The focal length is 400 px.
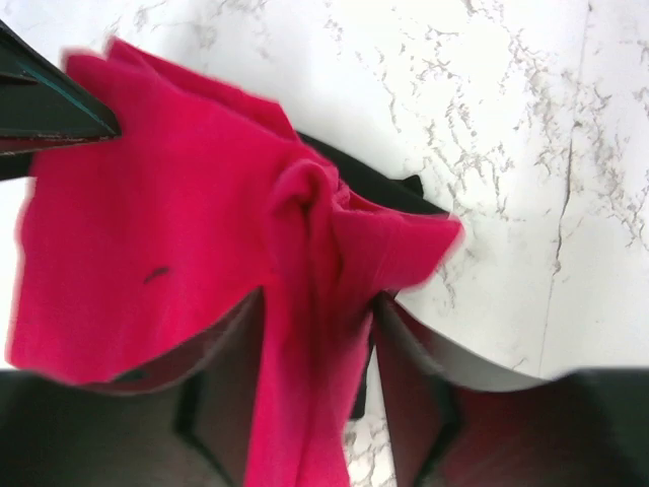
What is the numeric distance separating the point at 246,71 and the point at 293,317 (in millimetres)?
225

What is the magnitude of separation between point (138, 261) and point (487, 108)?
0.777 feet

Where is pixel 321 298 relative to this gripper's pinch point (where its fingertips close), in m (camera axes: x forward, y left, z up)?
(0.006, -0.002, 0.000)

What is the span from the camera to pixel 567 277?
0.243 metres

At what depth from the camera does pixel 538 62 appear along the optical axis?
0.264 metres

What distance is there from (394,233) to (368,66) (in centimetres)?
18.5

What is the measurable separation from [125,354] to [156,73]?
136 millimetres

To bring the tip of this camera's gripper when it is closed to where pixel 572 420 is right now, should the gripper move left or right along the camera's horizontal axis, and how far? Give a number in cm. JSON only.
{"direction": "right", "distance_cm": 2.5}

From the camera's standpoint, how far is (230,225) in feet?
0.597

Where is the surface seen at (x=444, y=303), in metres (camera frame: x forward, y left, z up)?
(0.255, -0.078, -0.038)

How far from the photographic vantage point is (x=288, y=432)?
0.540 ft

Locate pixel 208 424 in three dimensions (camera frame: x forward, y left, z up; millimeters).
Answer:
(77, 22, -35)

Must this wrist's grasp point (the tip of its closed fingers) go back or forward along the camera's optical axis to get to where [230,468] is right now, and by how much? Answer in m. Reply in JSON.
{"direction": "back", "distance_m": 0.055}

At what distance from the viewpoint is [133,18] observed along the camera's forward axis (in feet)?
1.102

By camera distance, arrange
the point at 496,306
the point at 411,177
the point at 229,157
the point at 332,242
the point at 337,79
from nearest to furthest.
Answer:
the point at 332,242, the point at 229,157, the point at 496,306, the point at 411,177, the point at 337,79

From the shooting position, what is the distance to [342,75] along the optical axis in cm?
29.1

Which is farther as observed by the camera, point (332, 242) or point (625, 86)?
point (625, 86)

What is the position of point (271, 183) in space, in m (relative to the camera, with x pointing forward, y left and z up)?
(0.178, 0.023, 0.027)

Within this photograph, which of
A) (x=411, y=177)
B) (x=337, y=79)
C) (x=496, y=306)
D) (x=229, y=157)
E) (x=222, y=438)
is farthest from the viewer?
(x=337, y=79)

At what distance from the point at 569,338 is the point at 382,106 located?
19.3cm

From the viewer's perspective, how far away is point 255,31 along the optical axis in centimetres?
31.0

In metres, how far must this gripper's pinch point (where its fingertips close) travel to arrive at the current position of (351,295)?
0.014

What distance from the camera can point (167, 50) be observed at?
1.064 ft

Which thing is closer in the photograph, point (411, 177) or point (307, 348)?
point (307, 348)

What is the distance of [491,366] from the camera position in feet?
0.259

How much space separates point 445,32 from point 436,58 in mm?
20

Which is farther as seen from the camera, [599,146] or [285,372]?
[599,146]
